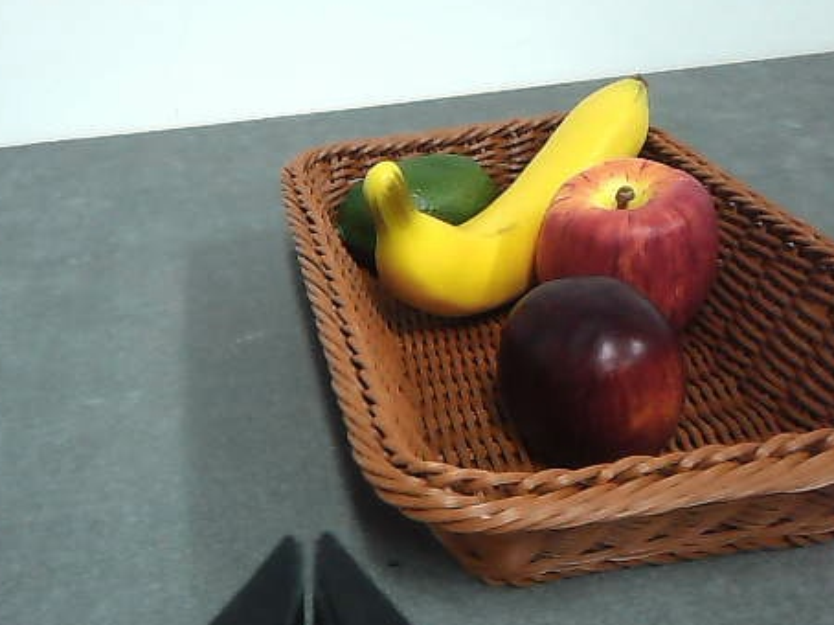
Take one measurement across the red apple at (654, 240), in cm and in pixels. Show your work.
Real size ≈ 6.6 cm
Endpoints: (551, 204), (716, 262)
Size in pixels = sqrt((716 - 551)^2 + (262 - 204)^2) = 175 px
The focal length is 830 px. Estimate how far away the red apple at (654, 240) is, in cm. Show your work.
Depth = focal length * real size / size in pixels = 830 * 6.6 / 175 = 31.3 cm
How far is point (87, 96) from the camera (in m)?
0.672
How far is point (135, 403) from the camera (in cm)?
36.5
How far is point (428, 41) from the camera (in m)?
0.685
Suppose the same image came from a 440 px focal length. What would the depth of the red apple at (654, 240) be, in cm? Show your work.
Depth = focal length * real size / size in pixels = 440 * 6.6 / 175 = 16.6 cm
